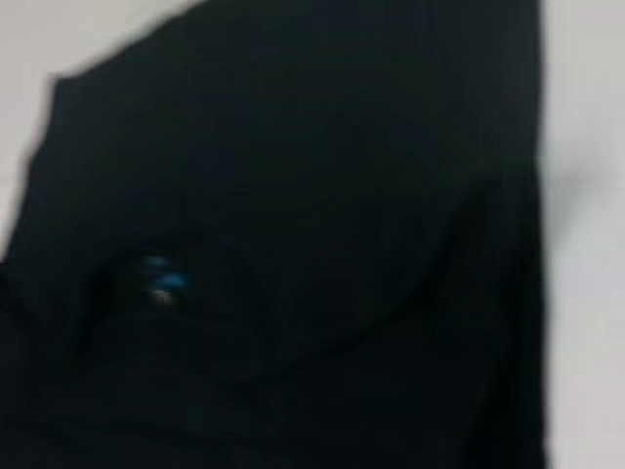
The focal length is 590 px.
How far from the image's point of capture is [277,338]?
346 millimetres

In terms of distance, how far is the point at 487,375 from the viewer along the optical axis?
277mm

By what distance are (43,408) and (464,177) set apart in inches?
13.72

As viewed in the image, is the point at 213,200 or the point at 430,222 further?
the point at 213,200

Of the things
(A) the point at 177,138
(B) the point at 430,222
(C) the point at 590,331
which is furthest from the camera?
(A) the point at 177,138

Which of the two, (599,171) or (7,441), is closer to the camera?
(599,171)

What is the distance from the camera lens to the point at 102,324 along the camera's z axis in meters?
0.441

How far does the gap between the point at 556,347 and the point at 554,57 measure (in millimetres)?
156

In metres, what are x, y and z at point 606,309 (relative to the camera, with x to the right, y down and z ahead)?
(0.125, 0.032, 0.260)

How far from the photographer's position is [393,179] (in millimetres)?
348

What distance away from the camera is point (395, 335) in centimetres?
31.0

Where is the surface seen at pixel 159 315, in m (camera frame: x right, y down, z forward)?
(-0.110, 0.055, 0.411)

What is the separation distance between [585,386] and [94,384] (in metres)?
0.324

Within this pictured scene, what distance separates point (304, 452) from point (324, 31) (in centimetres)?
28.5

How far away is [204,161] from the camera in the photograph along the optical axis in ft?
1.467

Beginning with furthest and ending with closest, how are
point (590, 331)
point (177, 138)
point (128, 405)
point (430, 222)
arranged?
point (177, 138) > point (128, 405) > point (430, 222) > point (590, 331)

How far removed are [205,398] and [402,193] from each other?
17.2cm

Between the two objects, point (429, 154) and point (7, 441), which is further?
point (7, 441)

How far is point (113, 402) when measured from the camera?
407 mm

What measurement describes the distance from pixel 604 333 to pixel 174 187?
1.033ft

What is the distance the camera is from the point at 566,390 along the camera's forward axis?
0.256 m

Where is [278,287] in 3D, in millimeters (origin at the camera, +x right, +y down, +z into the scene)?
(-24, 32, 362)

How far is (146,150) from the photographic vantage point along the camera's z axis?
492mm
